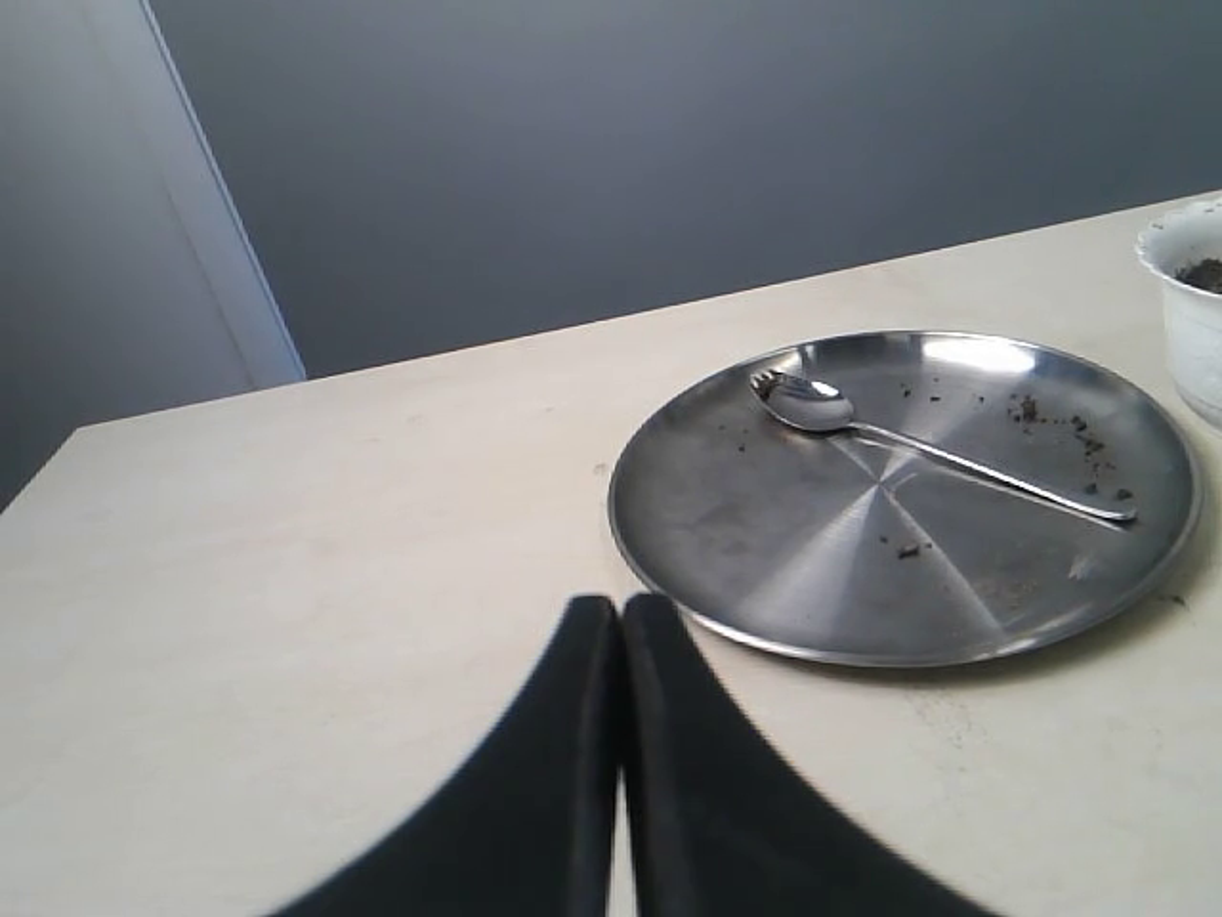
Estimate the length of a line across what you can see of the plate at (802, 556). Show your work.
Actual size ≈ 26.3 cm
Opposite edges: (608, 499), (1198, 499)
Size in the image = 1198 - 608 = 590 px
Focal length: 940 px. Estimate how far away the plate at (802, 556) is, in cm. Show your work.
Depth = focal length × actual size / size in the image = 940 × 26.3 / 590 = 41.9 cm
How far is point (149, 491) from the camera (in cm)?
64.2
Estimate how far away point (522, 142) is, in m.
1.018
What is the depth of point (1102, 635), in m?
0.367
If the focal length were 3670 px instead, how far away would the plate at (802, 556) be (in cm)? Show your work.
Depth = focal length × actual size / size in the image = 3670 × 26.3 / 590 = 163.6 cm
